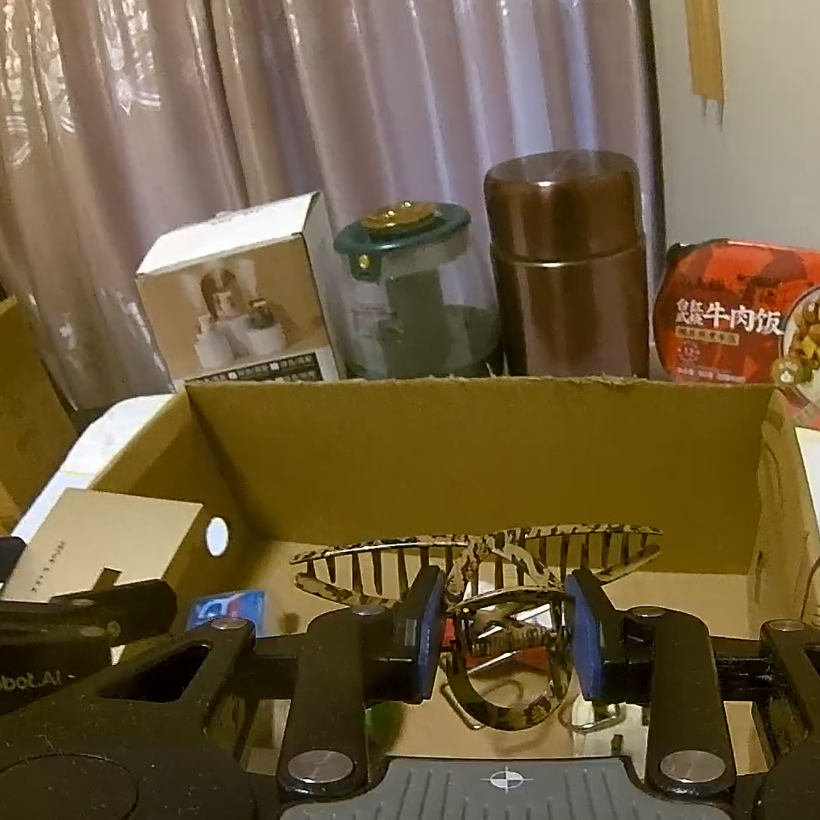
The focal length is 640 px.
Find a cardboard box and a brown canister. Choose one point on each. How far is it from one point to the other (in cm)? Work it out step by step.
Cardboard box: pixel (236, 290), depth ≈ 40.6 cm
Brown canister: pixel (571, 267), depth ≈ 41.4 cm
Difference in the image plane ≈ 23.1 cm
Depth difference = 41.4 - 40.6 = 0.8 cm
Straight-line distance = √(difference in the image plane² + depth difference²) = √(23.1² + 0.8²) = 23.1 cm
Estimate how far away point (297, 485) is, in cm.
37.3
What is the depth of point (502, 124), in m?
1.164
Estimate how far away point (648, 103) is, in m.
1.128
